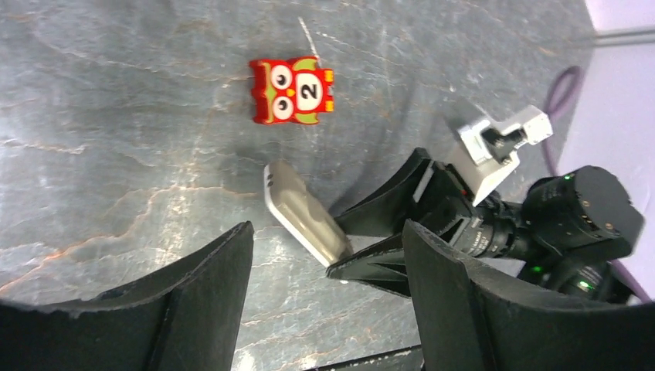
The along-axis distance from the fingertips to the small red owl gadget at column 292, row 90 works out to 15 cm.
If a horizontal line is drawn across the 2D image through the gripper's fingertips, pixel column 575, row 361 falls below it.
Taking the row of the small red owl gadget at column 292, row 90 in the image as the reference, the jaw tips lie below it.
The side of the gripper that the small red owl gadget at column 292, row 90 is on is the left.
